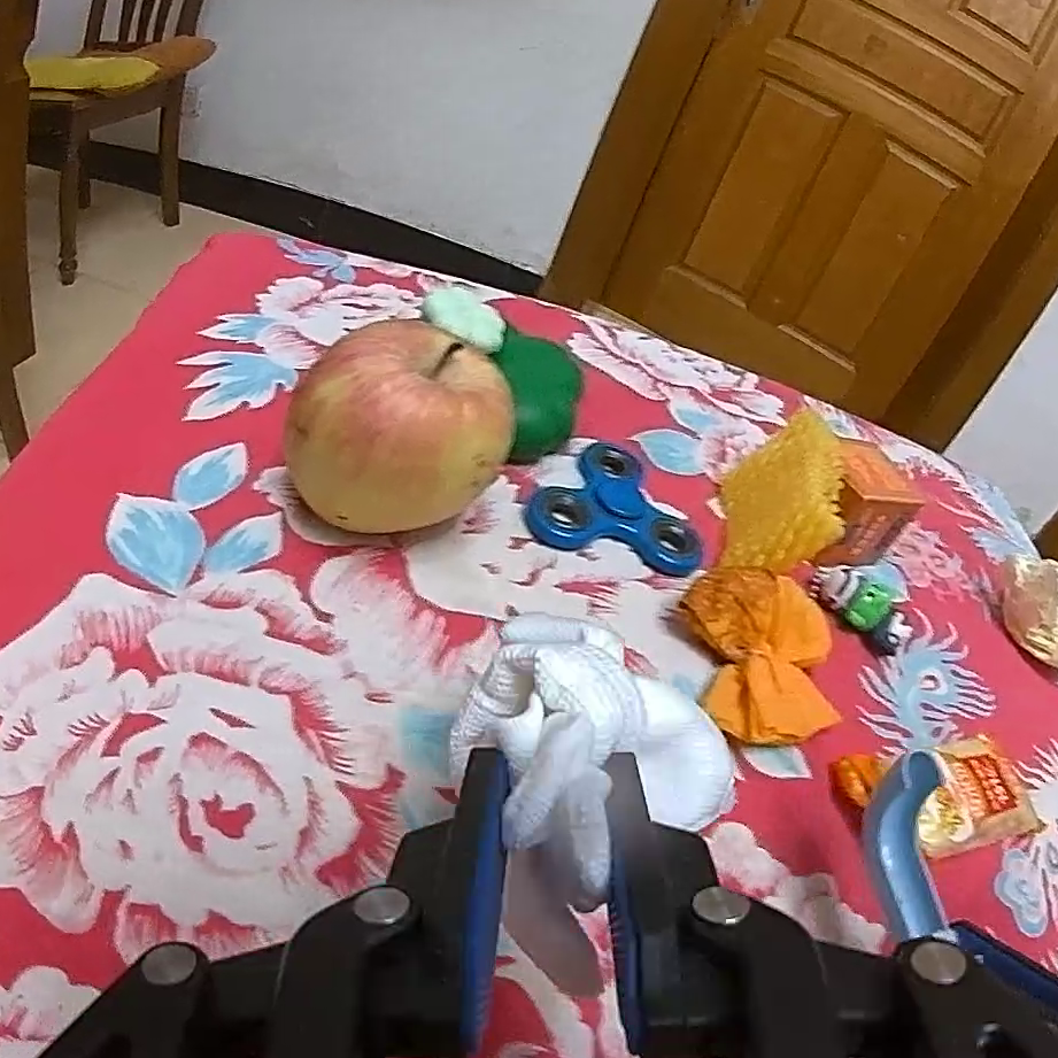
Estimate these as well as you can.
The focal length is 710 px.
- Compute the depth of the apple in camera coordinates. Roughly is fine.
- 19 cm
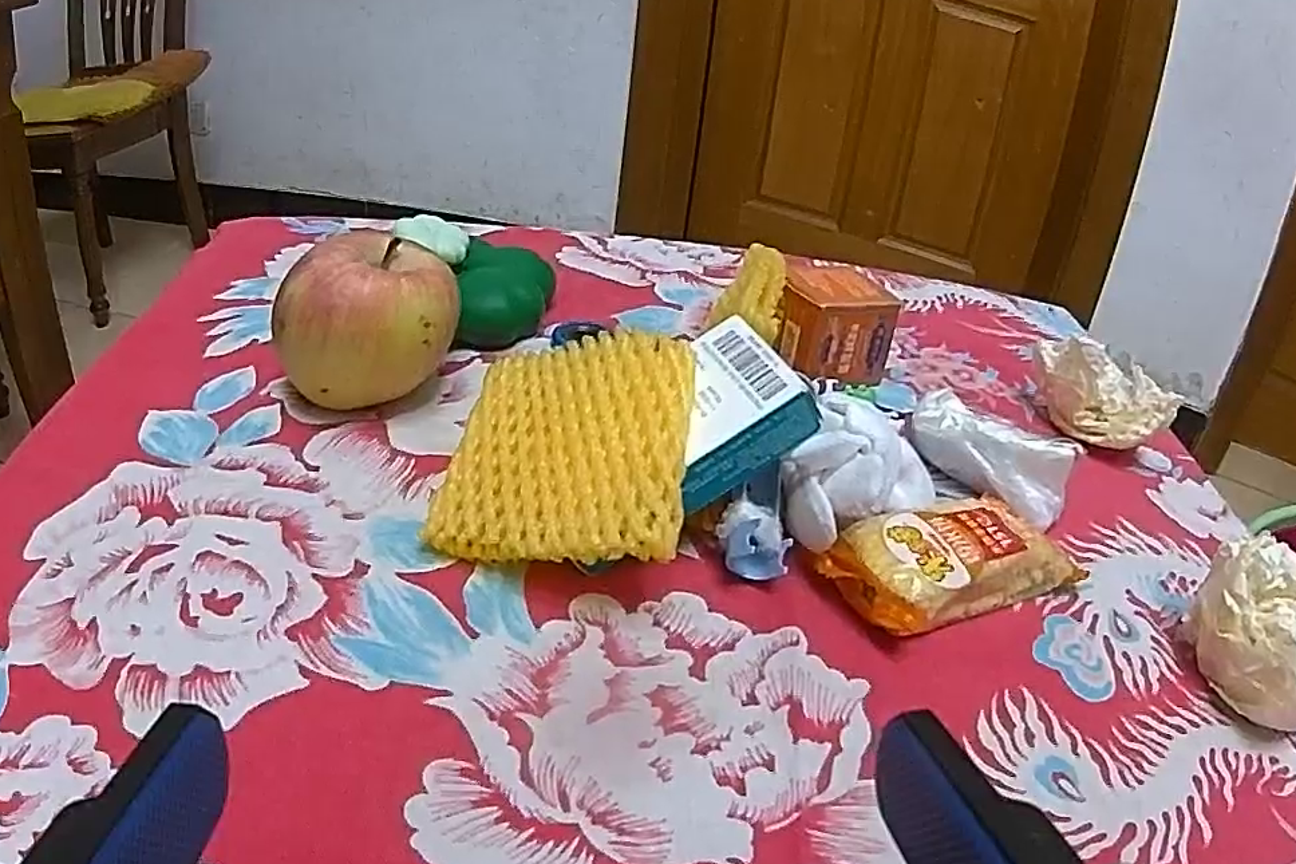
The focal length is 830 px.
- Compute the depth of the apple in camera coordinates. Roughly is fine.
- 29 cm
